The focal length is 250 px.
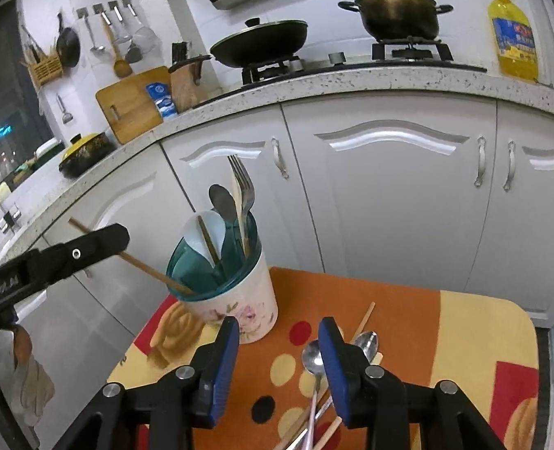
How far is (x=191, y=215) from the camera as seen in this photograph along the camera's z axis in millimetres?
892

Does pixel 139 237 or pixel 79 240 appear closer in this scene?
pixel 79 240

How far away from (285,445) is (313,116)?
1.810 feet

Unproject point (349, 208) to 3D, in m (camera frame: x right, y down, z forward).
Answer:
(0.176, -0.043, 0.603)

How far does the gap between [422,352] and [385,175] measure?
0.38m

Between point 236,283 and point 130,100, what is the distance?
1043 mm

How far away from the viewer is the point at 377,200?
0.55 m

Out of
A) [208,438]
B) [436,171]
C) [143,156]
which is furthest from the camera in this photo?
[143,156]

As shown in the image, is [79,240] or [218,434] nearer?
[79,240]

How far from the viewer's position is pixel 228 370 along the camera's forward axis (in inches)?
3.36

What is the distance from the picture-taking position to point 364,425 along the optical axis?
59 millimetres

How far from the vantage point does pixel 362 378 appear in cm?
7.1

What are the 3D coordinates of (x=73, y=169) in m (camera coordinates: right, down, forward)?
(-0.792, -0.254, 0.738)

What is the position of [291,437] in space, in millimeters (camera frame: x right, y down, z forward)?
(15, 211, 187)

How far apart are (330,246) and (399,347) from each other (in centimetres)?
48.0

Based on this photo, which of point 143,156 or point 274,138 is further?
point 143,156

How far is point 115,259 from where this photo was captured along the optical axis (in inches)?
24.70

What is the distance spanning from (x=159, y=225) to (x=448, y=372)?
83.3 centimetres

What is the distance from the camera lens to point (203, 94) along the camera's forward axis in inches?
39.84

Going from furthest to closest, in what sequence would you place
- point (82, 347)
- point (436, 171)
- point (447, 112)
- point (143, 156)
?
point (143, 156) > point (82, 347) > point (436, 171) > point (447, 112)

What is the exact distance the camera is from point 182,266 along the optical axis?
298 mm

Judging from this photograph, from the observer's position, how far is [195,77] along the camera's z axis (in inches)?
36.56

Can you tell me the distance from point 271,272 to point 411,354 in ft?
0.81
